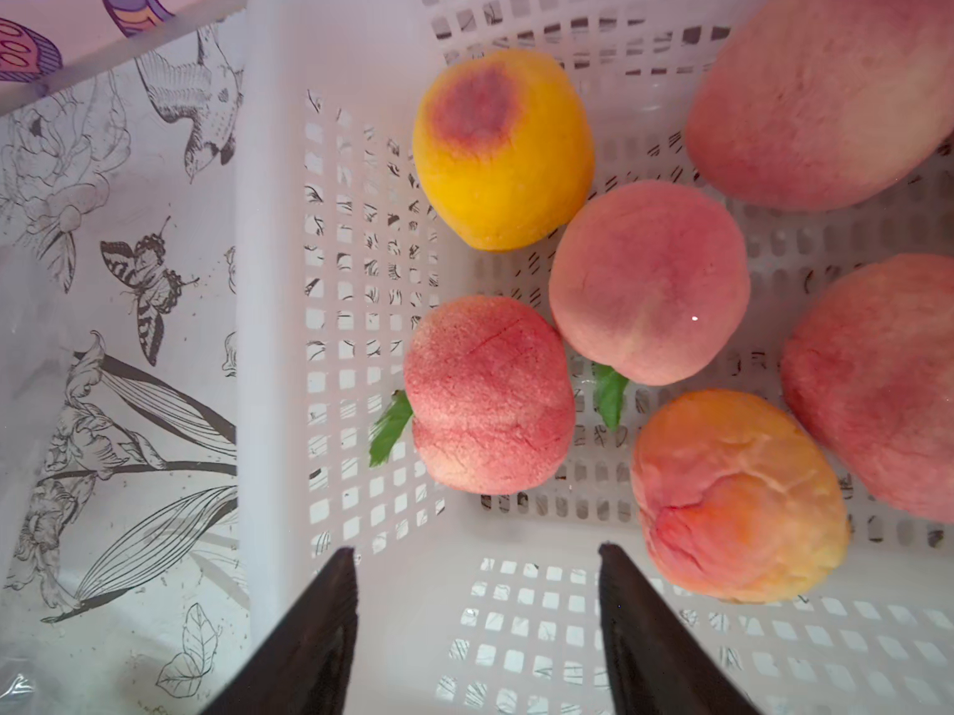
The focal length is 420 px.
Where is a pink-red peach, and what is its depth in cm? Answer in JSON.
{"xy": [487, 396], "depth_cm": 14.6}
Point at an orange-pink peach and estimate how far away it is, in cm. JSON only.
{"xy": [738, 496], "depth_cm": 12.2}
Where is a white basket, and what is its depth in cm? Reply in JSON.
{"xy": [276, 257], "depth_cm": 13.5}
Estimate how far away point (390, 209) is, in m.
0.18
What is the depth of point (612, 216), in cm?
13.8
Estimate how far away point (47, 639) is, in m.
0.31
